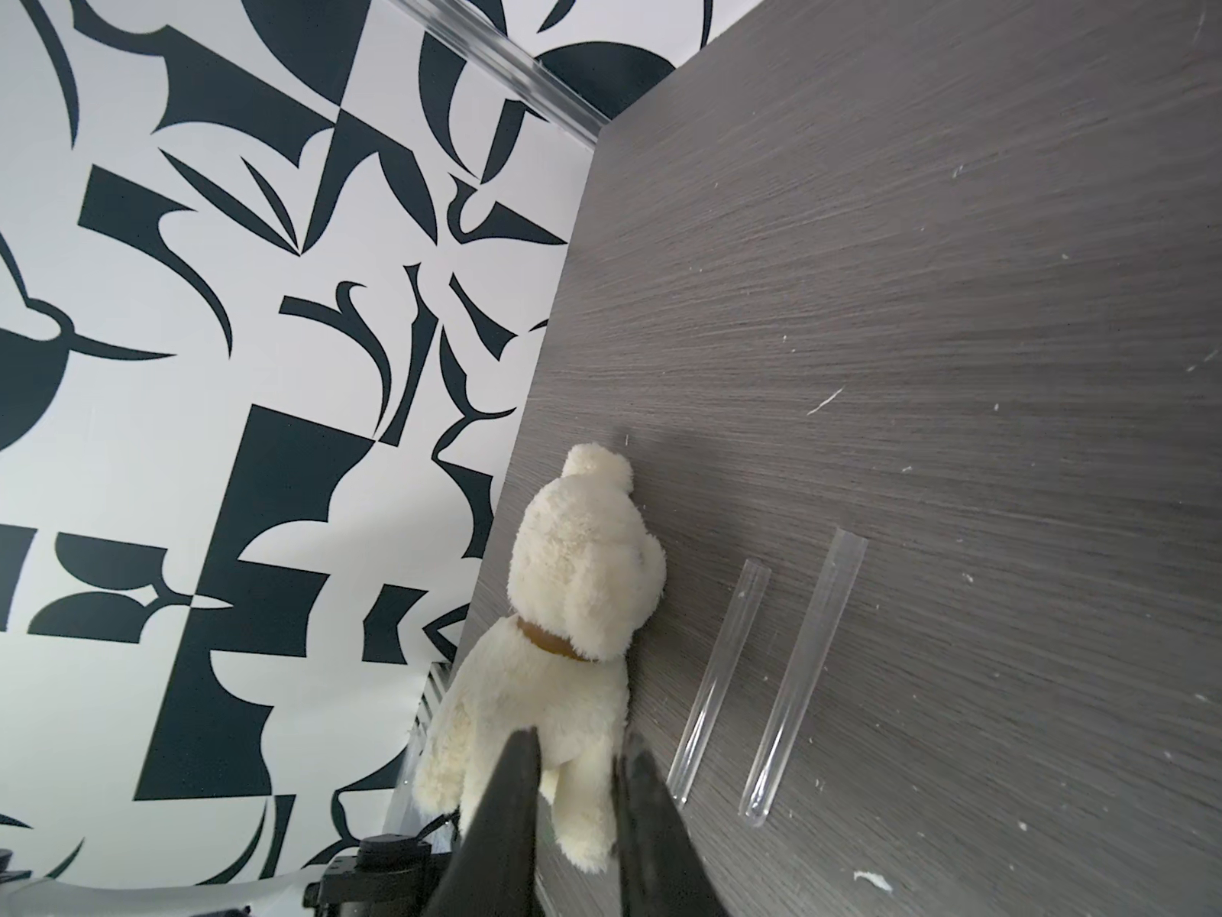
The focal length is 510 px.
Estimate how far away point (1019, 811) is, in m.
0.188
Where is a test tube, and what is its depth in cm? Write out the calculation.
Location: (845, 555)
Edge pixels: (748, 822), (853, 534)
Size in pixels = sqrt((853 - 748)^2 + (822 - 534)^2) = 307 px
Physical size ≈ 15.3 cm
Distance from the camera = focal length * physical size / size in pixels = 510 * 15.3 / 307 = 25.4 cm
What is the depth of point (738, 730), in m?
0.293
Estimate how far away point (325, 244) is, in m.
0.583
